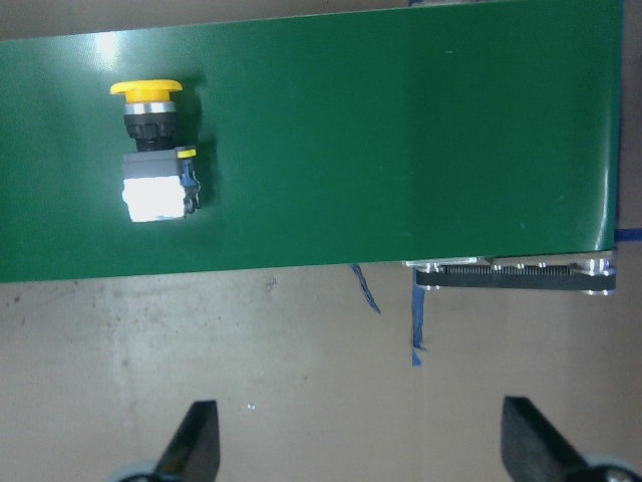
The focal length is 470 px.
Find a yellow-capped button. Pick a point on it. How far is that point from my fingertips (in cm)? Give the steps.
Where the fingertips would meet: pixel (357, 409), depth: about 16.0 cm
Yellow-capped button: pixel (138, 90), depth: about 27.0 cm
Ahead = object depth - fingertip depth = 27.0 - 16.0 = 11.0 cm
Right of the fingertips: about -11.8 cm
Down from the fingertips: about -14.4 cm
Straight-line distance = sqrt(ahead^2 + right^2 + down^2) = sqrt(11.0^2 + (-11.8)^2 + (-14.4)^2) = 21.6 cm
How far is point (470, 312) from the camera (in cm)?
37.8
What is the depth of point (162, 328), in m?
0.388
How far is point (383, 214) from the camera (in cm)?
29.4
